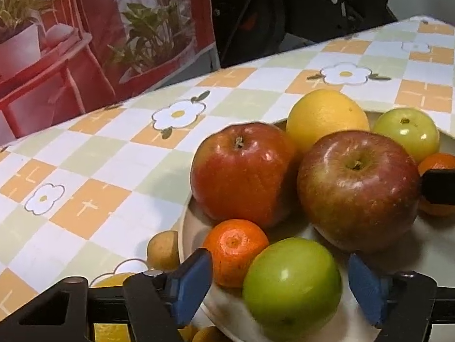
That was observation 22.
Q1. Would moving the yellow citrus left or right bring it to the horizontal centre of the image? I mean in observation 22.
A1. left

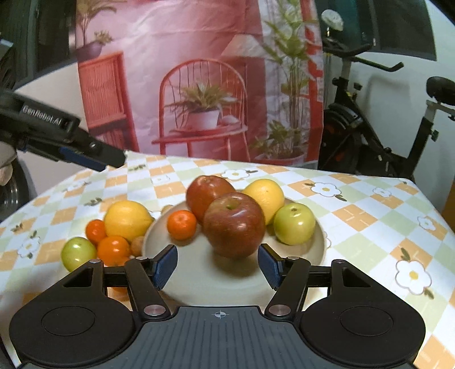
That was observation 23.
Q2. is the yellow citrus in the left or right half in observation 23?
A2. left

